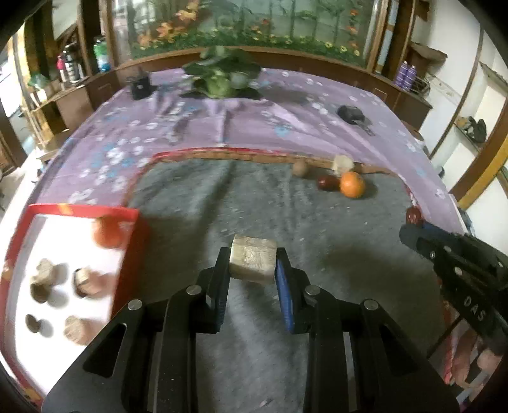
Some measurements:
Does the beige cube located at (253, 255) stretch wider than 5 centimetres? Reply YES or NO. NO
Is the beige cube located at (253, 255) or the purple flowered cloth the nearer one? the beige cube
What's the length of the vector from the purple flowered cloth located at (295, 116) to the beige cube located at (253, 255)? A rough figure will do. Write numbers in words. twenty-nine centimetres
